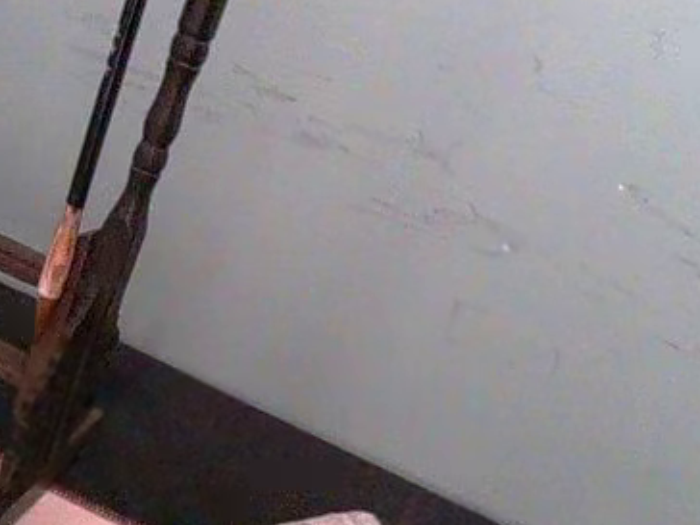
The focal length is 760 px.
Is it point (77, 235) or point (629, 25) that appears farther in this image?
point (629, 25)

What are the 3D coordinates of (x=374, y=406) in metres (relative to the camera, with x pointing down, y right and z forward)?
(0.089, 0.014, 0.465)

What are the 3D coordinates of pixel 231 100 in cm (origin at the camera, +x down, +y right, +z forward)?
(-9.0, -6.7, 43.0)

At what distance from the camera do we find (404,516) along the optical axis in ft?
1.407

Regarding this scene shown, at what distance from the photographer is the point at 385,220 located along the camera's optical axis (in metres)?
0.435

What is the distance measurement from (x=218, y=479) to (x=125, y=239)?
167mm

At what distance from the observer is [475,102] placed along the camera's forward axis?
0.413 metres

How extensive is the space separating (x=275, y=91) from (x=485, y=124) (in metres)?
0.113

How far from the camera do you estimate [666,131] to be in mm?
404

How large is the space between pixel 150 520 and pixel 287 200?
0.195 meters

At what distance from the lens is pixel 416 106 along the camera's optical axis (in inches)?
16.43

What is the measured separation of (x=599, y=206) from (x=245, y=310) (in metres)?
0.205

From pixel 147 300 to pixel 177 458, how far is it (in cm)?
11.9

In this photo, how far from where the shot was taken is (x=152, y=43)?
42.8cm

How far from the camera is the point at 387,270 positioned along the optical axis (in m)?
0.443

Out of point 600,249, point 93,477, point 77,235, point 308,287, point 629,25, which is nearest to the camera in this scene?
point 77,235

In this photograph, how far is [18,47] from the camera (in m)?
0.439

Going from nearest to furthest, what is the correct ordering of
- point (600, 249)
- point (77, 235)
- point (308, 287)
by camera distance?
point (77, 235) < point (600, 249) < point (308, 287)

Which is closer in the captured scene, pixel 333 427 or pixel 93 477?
pixel 93 477

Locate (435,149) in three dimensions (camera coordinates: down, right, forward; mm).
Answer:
(-60, 44, 421)

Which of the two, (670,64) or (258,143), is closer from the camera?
(670,64)

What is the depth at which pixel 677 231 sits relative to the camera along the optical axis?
0.416 m

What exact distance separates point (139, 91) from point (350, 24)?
12.6 cm
